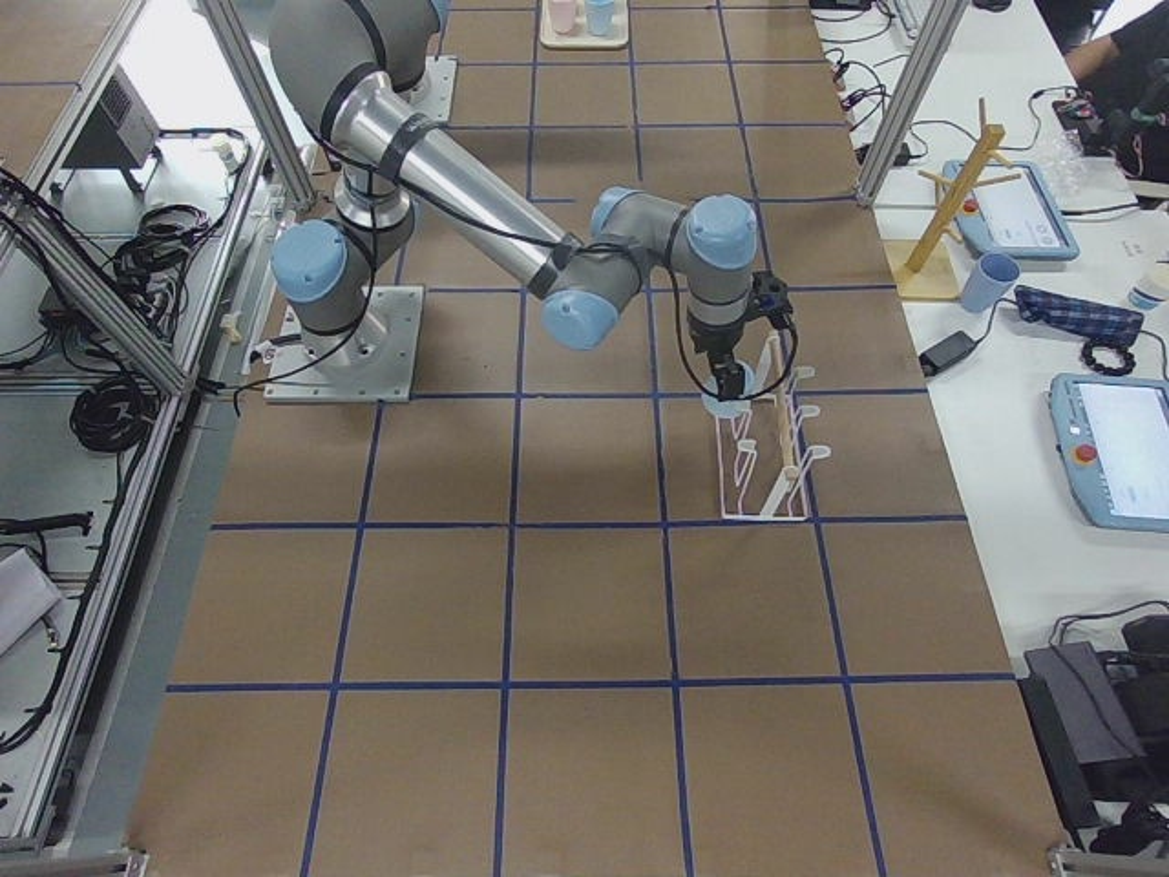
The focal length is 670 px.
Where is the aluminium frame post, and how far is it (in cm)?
(936, 31), 110.3 cm
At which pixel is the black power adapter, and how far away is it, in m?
(945, 353), 1.279 m
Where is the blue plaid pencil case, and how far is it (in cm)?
(1045, 309), 131.9 cm
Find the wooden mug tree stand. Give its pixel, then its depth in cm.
(928, 267), 139.7 cm
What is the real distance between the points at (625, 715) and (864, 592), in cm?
39.7
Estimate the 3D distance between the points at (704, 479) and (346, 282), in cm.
65.0
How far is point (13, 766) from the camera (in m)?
1.489
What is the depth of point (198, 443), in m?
2.050
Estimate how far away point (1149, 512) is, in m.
1.112
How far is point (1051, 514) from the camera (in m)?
1.143
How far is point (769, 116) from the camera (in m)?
1.551
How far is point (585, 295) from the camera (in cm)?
71.5
